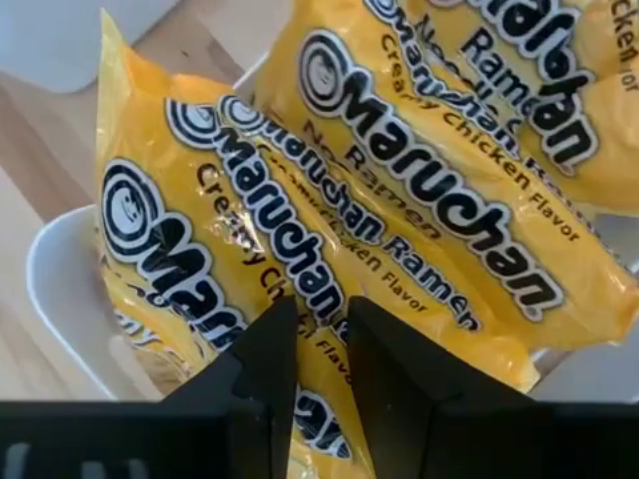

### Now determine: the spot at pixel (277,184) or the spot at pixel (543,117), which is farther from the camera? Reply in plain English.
The spot at pixel (543,117) is deeper.

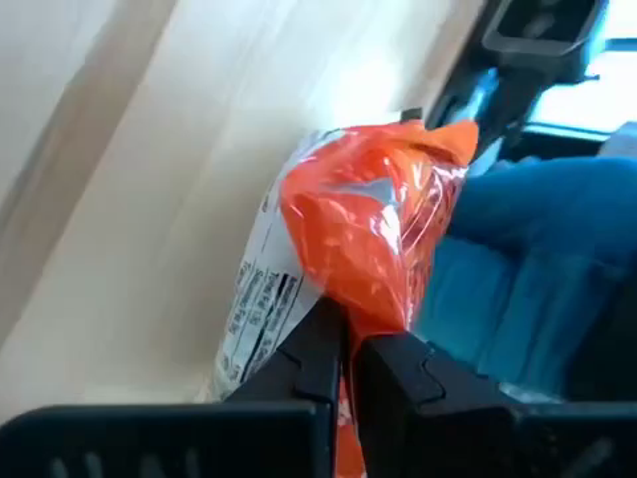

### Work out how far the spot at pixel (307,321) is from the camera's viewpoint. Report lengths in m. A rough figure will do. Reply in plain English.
Its depth is about 0.09 m.

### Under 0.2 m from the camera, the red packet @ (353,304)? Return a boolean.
true

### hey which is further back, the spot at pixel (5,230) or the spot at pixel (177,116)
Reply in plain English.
The spot at pixel (177,116).

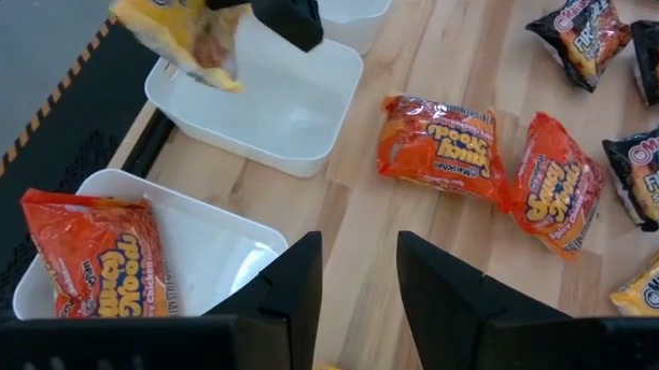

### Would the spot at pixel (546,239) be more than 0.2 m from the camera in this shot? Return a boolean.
true

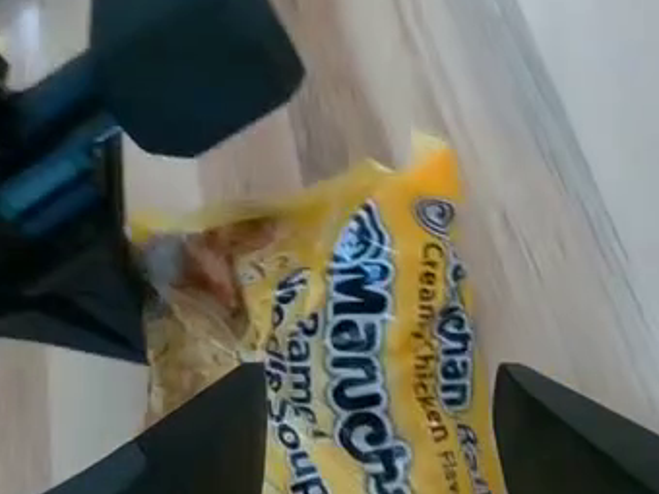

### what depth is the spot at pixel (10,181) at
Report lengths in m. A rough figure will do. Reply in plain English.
About 0.15 m.

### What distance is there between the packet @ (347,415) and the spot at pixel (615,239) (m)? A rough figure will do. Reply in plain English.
approx 0.09 m

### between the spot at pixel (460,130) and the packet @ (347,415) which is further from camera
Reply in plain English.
That's the spot at pixel (460,130).

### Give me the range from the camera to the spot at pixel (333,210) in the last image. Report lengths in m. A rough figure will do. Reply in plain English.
Depth: 0.18 m.

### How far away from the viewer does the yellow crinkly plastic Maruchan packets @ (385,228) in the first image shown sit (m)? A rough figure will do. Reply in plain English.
Roughly 0.11 m from the viewpoint.

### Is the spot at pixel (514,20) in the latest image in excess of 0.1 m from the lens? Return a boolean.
true

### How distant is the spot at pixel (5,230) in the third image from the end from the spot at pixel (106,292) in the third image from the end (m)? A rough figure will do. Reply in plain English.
Close to 0.03 m.

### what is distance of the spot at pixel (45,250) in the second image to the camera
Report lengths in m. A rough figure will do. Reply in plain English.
That's 0.10 m.

